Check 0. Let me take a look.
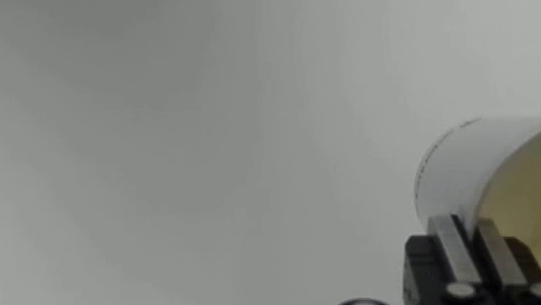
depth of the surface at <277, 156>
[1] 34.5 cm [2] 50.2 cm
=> [1]
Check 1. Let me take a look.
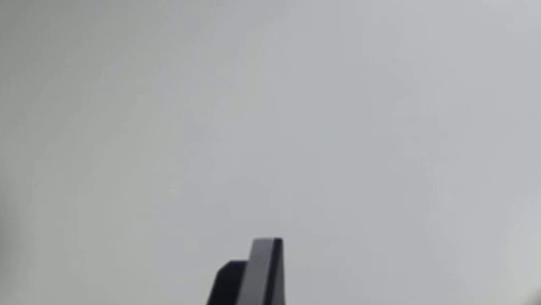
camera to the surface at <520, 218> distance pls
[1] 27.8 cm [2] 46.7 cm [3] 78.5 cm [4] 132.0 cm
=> [1]
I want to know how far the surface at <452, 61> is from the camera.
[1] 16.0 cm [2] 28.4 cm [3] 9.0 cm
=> [2]
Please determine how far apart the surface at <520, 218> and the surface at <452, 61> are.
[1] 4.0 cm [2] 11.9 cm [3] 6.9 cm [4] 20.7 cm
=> [3]
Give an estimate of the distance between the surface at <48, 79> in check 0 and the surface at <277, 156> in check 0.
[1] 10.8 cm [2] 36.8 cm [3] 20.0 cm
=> [1]
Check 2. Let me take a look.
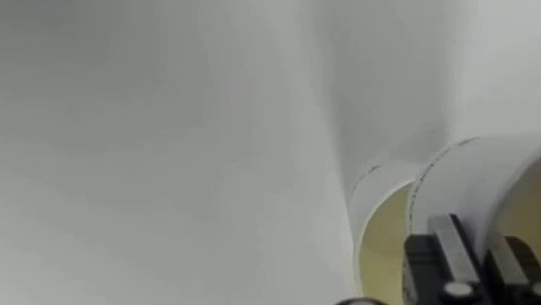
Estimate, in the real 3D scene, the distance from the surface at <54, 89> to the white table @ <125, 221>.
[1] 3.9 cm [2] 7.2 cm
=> [2]
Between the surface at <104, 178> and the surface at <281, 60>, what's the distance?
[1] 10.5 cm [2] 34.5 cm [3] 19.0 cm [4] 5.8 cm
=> [1]
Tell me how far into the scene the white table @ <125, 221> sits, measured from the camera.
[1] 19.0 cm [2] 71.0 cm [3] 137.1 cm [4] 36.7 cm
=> [4]
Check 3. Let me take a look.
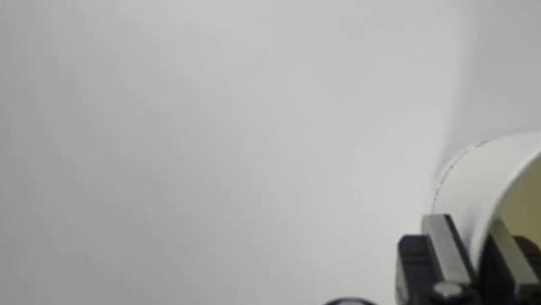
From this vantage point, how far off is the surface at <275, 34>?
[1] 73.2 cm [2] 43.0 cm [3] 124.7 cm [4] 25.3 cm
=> [4]
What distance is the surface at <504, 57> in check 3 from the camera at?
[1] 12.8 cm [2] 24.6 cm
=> [2]
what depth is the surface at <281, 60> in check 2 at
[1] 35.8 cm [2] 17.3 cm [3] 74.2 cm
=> [1]
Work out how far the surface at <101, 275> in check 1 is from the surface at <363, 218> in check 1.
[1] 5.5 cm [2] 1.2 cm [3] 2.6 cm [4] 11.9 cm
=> [4]
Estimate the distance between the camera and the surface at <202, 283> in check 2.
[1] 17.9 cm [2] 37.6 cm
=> [2]
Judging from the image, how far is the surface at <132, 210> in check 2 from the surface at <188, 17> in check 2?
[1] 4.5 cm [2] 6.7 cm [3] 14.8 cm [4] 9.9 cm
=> [4]
